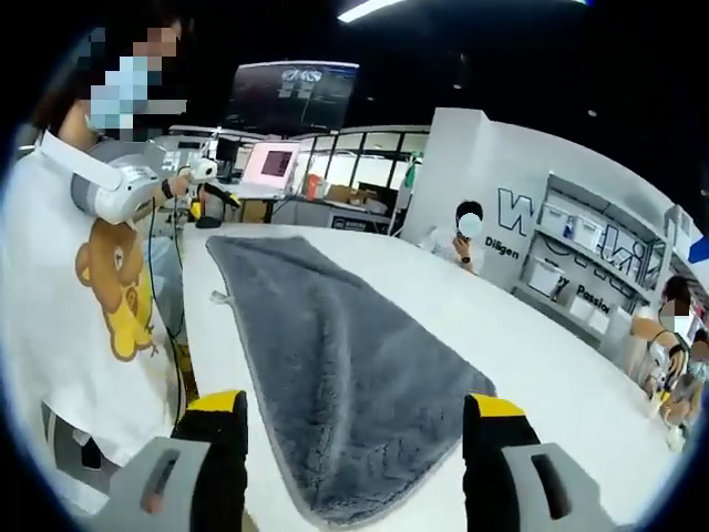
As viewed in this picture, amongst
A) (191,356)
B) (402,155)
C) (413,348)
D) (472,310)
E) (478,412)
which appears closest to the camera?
(478,412)

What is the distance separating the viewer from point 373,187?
396.7 cm

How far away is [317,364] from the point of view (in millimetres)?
274

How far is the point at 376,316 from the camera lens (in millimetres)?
427

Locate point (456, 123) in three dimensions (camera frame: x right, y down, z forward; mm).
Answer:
(1263, -2035, 2250)

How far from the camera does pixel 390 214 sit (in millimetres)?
2907

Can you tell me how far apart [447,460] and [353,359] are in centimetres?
17.6

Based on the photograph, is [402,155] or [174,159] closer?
[402,155]

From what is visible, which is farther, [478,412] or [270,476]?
[270,476]

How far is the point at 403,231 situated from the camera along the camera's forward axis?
3.00 metres

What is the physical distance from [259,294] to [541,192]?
2902 mm

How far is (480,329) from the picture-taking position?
20.01 inches

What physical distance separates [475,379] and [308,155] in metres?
6.58

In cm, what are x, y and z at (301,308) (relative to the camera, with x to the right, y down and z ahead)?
(-9.2, 4.1, 38.1)

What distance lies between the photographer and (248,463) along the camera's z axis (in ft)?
0.46

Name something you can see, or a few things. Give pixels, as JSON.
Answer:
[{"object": "table", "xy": [554, 366]}, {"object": "person", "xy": [78, 277]}]

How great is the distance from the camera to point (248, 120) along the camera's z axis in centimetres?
75.4

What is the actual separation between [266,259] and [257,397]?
1.214 ft
